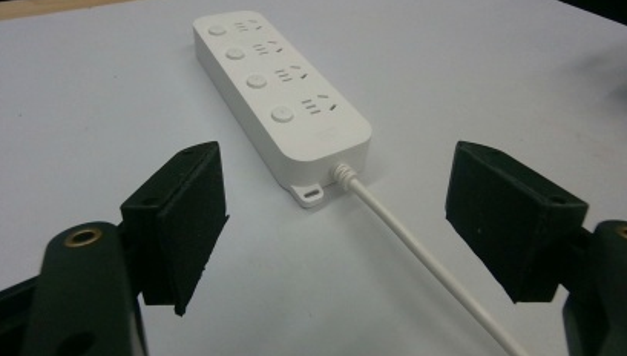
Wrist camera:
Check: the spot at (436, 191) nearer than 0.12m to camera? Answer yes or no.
no

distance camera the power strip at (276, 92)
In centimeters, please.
About 24.1cm.

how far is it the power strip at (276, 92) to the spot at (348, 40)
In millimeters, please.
~174mm

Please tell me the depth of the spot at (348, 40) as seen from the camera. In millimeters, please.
I'd say 373mm.

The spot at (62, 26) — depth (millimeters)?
332mm.

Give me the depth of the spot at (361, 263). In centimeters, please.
I'd estimate 19.6cm.

